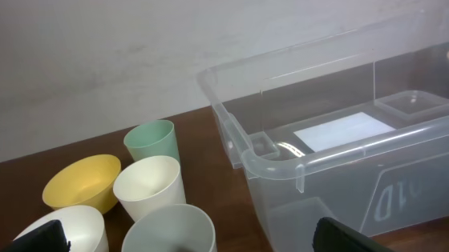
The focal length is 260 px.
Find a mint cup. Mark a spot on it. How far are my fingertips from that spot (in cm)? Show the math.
Where the fingertips would meet: pixel (190, 233), depth ≈ 9.5 cm
Mint cup: pixel (150, 147), depth ≈ 34.1 cm
Ahead = object depth - fingertip depth = 34.1 - 9.5 = 24.6 cm
Right of the fingertips ≈ -5.5 cm
Down from the fingertips ≈ -2.6 cm
Distance = √(ahead² + right² + down²) = √(24.6² + (-5.5)² + (-2.6)²) = 25.3 cm
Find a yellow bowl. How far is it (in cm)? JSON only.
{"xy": [78, 186], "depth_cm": 43.0}
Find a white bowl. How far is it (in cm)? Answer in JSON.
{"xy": [81, 218], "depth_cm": 32.7}
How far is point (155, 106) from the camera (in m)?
0.61
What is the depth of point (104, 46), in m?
0.54
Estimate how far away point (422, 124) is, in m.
0.18
